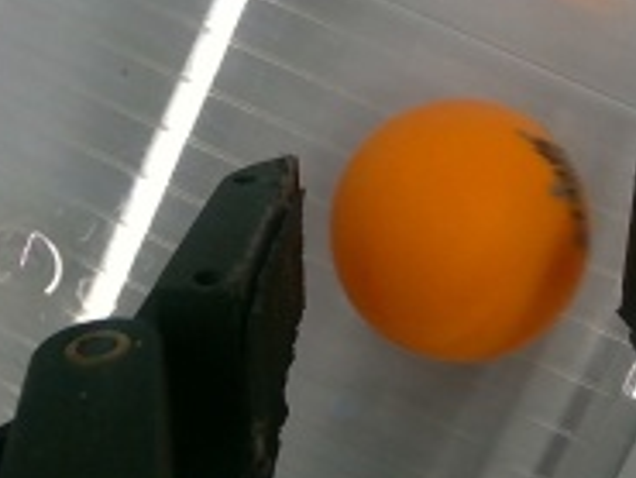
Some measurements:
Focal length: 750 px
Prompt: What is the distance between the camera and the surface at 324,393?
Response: approximately 6.2 inches

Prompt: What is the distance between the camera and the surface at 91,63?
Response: approximately 6.1 inches

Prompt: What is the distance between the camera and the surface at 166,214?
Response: approximately 6.2 inches

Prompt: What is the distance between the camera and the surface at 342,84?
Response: approximately 5.7 inches

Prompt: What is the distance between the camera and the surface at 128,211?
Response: approximately 6.2 inches

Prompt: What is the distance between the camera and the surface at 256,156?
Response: approximately 5.9 inches

